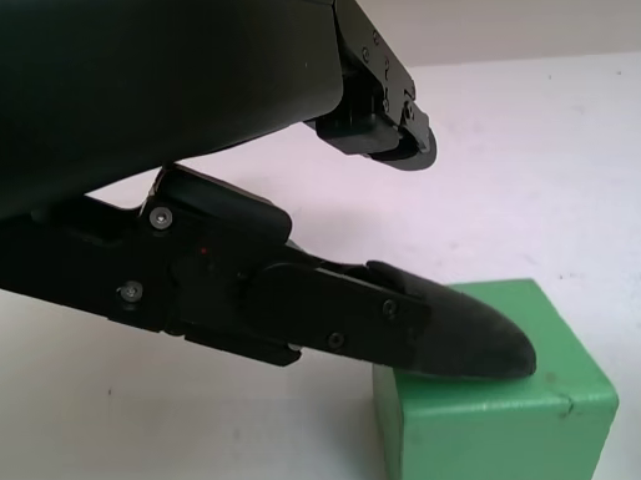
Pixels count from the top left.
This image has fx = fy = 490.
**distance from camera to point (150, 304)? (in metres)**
0.081 m

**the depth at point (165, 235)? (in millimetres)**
80 mm

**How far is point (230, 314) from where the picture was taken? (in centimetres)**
8.7 cm

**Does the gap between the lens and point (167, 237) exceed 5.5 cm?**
Yes

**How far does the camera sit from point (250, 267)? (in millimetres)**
86 mm

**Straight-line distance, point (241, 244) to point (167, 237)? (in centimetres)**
1.3 cm

